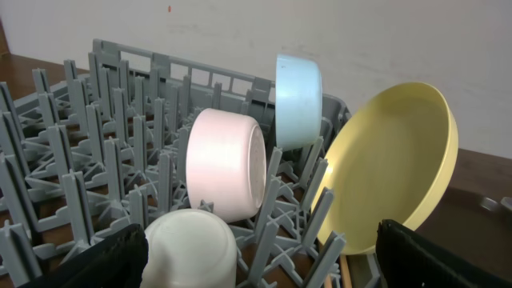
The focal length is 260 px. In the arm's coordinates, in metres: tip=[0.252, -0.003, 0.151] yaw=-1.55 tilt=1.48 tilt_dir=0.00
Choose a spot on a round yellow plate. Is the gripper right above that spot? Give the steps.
Round yellow plate: at (392, 155)
Where the gripper would land: below the picture
Offset right in the picture: about 0.148 m
Offset up in the picture: about 0.154 m
Picture right, in the arm's axes = (cos(yaw), sin(yaw)) = (cos(-1.55), sin(-1.55)) = (0.021, -1.000)
Picture up, in the arm's axes = (-sin(yaw), cos(yaw)) = (1.000, 0.021)
Move = offset right * picture right + offset up * picture up = 0.148 * (0.021, -1.000) + 0.154 * (1.000, 0.021) = (0.157, -0.145) m
New position = tip + move = (0.252, -0.003) + (0.157, -0.145) = (0.409, -0.148) m
Distance to move = sqrt(0.157^2 + (-0.145)^2) = 0.214 m
Lined up (within 0.02 m)? 0.214 >= 0.02, so no
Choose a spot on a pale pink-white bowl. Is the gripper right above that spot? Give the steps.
Pale pink-white bowl: at (226, 161)
Where the gripper would land: below the picture
Offset right in the picture: about -0.014 m
Offset up in the picture: about 0.112 m
Picture right, in the arm's axes = (cos(yaw), sin(yaw)) = (cos(-1.55), sin(-1.55)) = (0.021, -1.000)
Picture up, in the arm's axes = (-sin(yaw), cos(yaw)) = (1.000, 0.021)
Move = offset right * picture right + offset up * picture up = -0.014 * (0.021, -1.000) + 0.112 * (1.000, 0.021) = (0.112, 0.016) m
New position = tip + move = (0.252, -0.003) + (0.112, 0.016) = (0.364, 0.013) m
Distance to move = sqrt(0.112^2 + 0.016^2) = 0.113 m
Lined up (within 0.02 m)? 0.113 >= 0.02, so no
